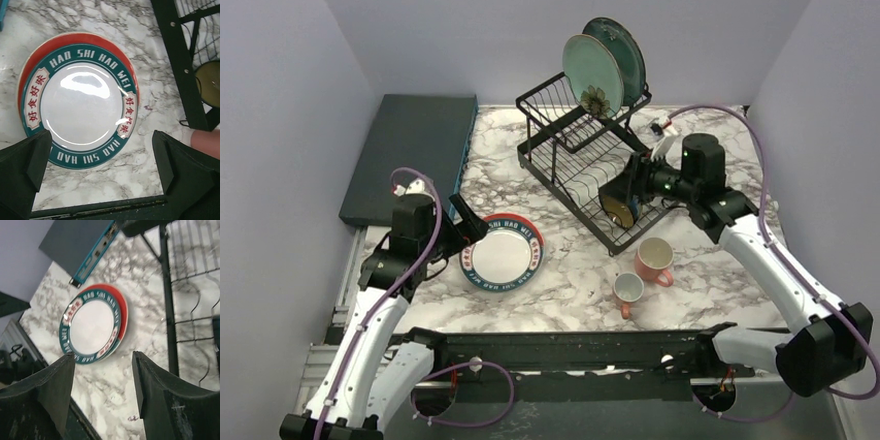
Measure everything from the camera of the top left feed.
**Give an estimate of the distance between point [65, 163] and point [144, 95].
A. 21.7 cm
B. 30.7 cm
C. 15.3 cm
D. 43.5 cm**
A.

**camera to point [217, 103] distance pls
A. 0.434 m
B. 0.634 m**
A.

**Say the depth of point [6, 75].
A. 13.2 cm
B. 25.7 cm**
B.

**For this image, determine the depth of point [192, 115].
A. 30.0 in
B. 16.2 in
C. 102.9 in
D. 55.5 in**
B.

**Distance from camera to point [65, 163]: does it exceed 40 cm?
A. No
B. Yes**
A.

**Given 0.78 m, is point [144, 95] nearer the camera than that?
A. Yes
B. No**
A.

